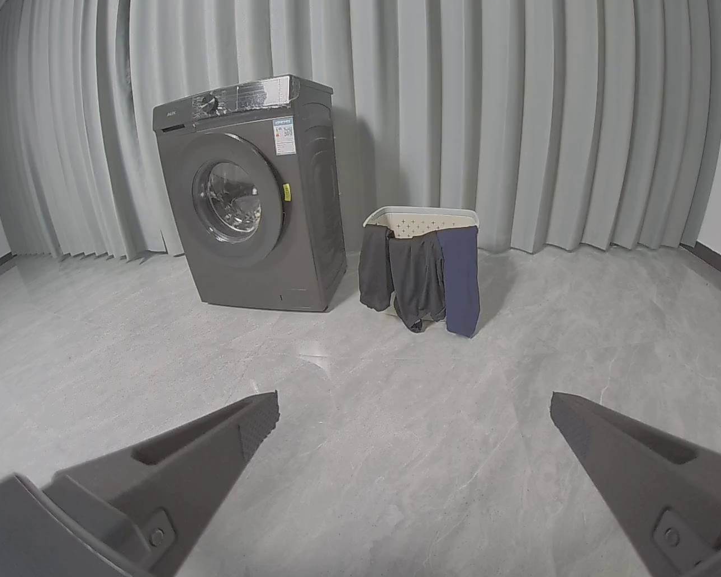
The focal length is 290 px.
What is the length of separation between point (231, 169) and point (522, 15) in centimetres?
144.2

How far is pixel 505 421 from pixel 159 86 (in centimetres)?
216.1

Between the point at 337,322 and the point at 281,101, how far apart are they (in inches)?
30.46

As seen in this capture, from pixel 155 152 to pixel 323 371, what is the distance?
65.17 inches

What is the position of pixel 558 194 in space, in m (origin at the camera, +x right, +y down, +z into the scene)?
(1.035, -0.482, 1.257)

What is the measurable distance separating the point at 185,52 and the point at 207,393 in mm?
1624

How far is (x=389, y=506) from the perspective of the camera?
1.763 feet

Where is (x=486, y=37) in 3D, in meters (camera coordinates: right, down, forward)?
(0.535, -1.126, 0.931)

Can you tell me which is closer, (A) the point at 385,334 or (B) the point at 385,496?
(B) the point at 385,496

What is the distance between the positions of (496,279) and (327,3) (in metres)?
1.501

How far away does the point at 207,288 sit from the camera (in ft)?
3.970

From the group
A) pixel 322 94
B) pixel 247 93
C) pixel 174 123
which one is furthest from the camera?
pixel 322 94

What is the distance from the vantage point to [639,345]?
0.728 metres

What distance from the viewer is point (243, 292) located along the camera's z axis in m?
1.169

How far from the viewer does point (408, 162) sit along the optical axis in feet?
4.335

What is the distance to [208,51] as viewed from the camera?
3.802ft

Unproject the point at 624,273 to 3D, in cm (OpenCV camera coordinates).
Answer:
(132.2, -3.5, 110.4)

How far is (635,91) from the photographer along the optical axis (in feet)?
2.682

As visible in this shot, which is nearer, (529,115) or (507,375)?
(507,375)

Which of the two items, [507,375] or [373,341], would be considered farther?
[373,341]

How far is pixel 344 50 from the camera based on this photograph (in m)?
1.077

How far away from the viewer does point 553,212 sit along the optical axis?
1.320 metres

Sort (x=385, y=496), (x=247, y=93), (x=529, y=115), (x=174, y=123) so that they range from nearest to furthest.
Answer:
(x=385, y=496)
(x=247, y=93)
(x=174, y=123)
(x=529, y=115)
